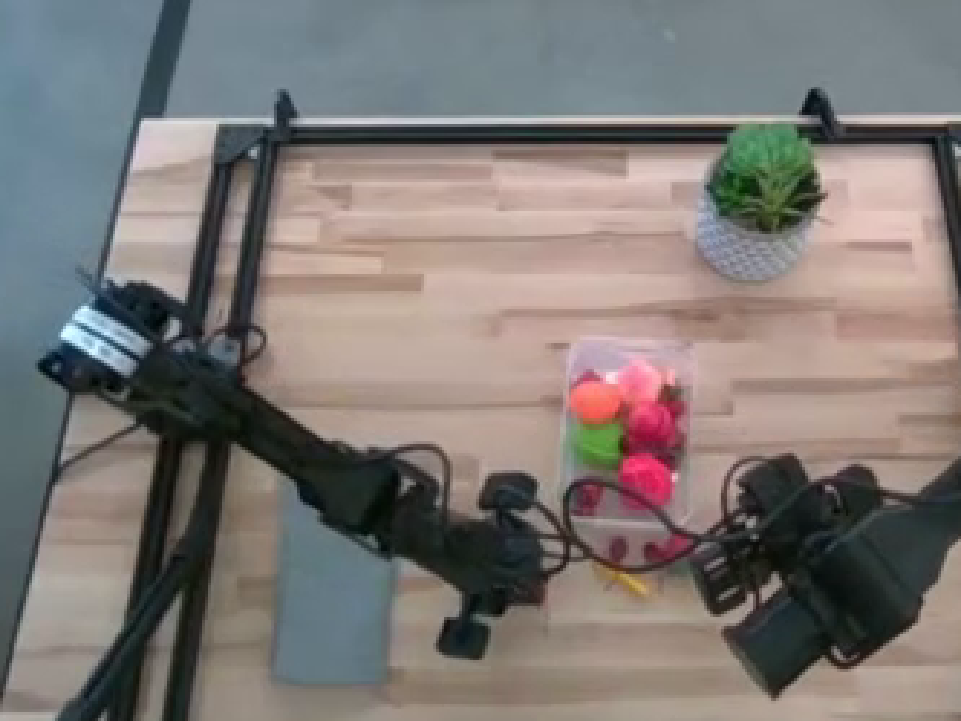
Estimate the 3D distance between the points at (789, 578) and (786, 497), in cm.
9.4
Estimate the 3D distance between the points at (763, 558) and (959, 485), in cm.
21.8
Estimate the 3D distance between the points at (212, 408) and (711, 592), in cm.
43.0
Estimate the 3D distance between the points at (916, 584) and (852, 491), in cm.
18.9
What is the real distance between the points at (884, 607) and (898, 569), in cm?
2.7
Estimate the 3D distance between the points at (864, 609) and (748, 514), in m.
0.137
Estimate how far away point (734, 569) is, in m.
0.780
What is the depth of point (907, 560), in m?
0.623
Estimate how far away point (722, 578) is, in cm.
77.7
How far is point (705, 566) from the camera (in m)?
0.773
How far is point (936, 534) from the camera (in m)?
0.625
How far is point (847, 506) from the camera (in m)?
0.806
